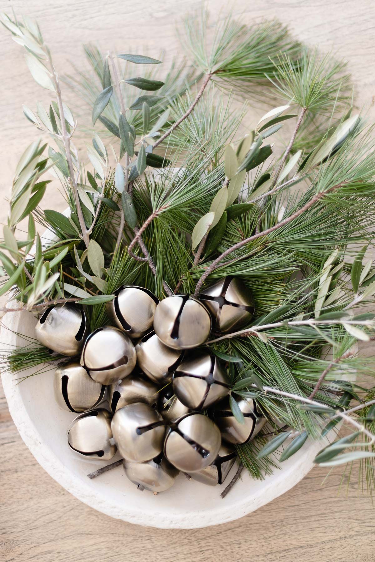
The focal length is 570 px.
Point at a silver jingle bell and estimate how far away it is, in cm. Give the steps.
Location: (138, 432)
Edges: (131, 404), (145, 460)
Apparent size = √((145 - 131)² + (460 - 404)²) = 58 px
Physical size ≈ 6.0 cm
Depth = focal length · physical size / apparent size = 570 · 6.0 / 58 = 59.0 cm
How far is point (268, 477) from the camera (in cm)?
63.5
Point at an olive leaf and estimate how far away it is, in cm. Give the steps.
Location: (139, 59)
Edges: (116, 56), (161, 62)
Apparent size = √((161 - 116)² + (62 - 56)²) = 45 px
Physical size ≈ 4.7 cm
Depth = focal length · physical size / apparent size = 570 · 4.7 / 45 = 59.5 cm
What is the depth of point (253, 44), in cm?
71.6
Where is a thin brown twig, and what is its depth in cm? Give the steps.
Location: (186, 113)
Edges: (155, 148), (211, 74)
Apparent size = √((211 - 155)² + (148 - 74)²) = 93 px
Physical size ≈ 10.3 cm
Depth = focal length · physical size / apparent size = 570 · 10.3 / 93 = 63.1 cm
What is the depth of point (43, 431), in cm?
63.6
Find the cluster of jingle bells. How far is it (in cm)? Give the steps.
Location: (152, 383)
Edges: (69, 304), (228, 471)
Apparent size = √((228 - 69)² + (471 - 304)²) = 231 px
Physical size ≈ 24.4 cm
Depth = focal length · physical size / apparent size = 570 · 24.4 / 231 = 60.2 cm
